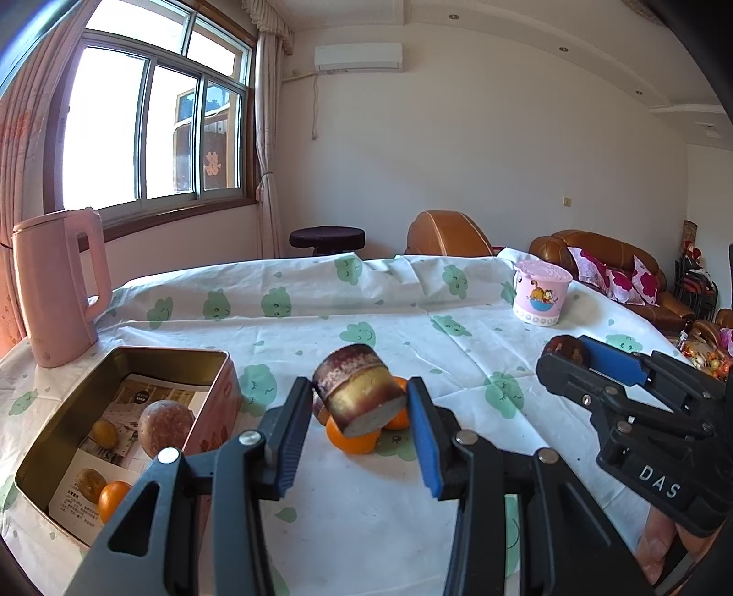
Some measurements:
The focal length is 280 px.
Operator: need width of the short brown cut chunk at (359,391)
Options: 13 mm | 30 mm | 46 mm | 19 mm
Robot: 30 mm
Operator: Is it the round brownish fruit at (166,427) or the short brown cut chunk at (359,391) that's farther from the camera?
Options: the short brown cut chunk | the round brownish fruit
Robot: the round brownish fruit
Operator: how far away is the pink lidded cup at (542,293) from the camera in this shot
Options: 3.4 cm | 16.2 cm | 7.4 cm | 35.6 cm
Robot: 35.6 cm
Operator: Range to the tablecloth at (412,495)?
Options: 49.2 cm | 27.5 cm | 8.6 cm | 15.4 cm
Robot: 15.4 cm
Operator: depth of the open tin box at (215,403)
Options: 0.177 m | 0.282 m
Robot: 0.177 m
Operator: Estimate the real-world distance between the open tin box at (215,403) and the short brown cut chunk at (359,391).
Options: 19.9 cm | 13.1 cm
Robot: 13.1 cm
